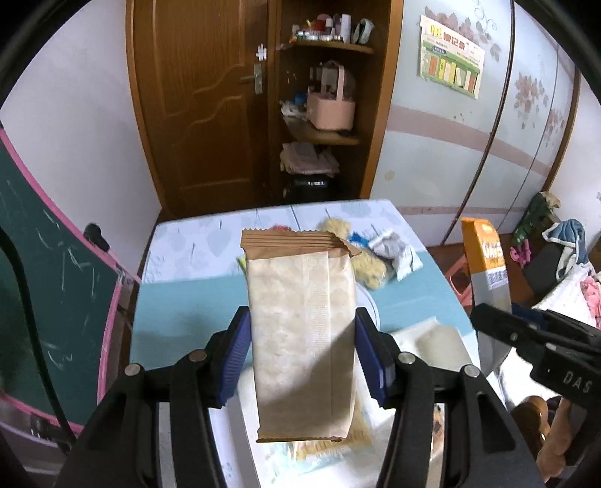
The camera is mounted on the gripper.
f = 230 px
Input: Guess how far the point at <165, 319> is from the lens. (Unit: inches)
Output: ~14.3in
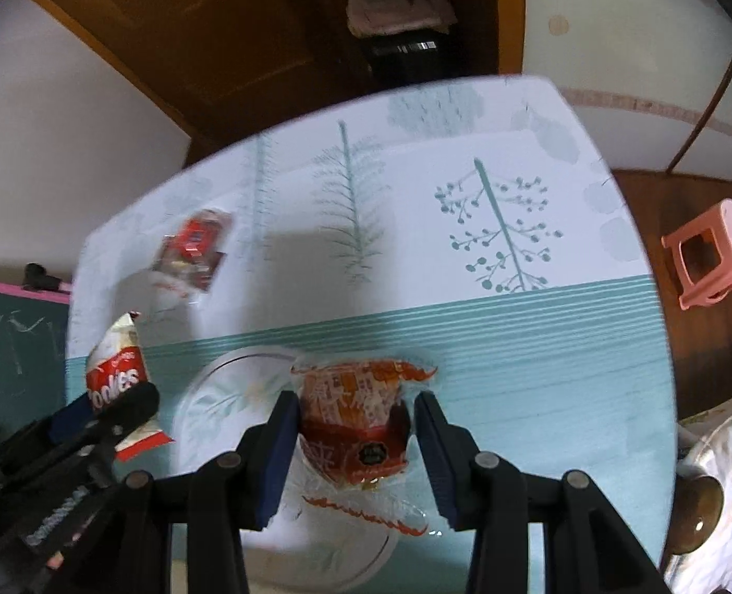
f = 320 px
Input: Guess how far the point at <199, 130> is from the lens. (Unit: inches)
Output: ~50.0in
